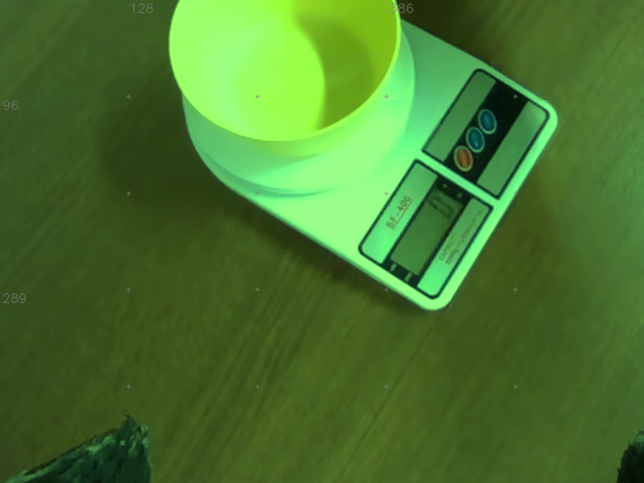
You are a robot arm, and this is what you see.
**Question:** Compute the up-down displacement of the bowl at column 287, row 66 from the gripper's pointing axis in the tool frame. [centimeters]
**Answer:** Up 5.5 centimeters.

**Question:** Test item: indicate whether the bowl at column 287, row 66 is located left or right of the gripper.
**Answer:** Left.

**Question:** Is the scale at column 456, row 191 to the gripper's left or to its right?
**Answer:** Right.

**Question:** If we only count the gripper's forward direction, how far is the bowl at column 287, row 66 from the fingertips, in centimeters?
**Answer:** ~25.5 centimeters.

